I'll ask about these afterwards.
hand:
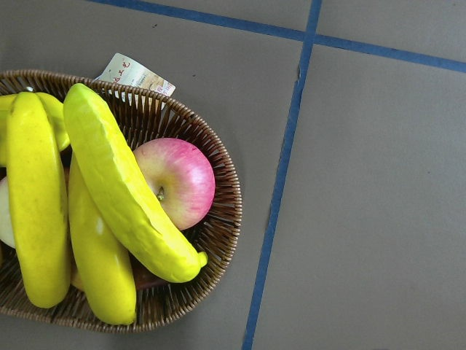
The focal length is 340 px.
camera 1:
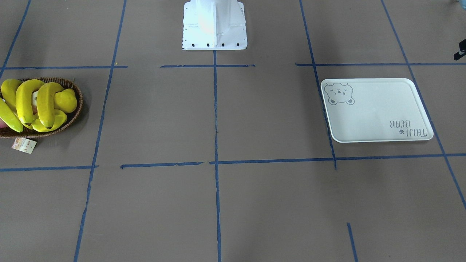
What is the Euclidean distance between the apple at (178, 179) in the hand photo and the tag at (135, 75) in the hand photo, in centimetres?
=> 14
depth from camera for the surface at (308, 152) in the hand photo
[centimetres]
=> 35
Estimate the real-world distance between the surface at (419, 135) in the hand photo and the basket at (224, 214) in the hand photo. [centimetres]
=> 22
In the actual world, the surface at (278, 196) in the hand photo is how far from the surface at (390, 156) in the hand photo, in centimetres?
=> 12
